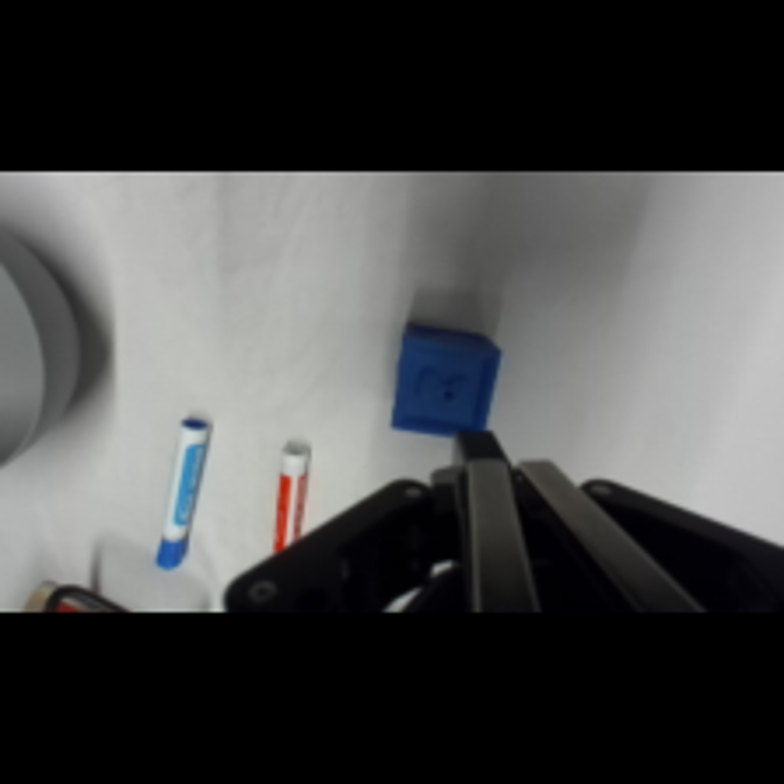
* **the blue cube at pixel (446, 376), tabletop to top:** 5.0 cm
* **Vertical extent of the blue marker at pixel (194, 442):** 1.5 cm
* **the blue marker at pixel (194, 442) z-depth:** 28.8 cm
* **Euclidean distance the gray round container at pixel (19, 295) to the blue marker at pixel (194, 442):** 12.3 cm
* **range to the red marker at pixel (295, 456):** 28.9 cm
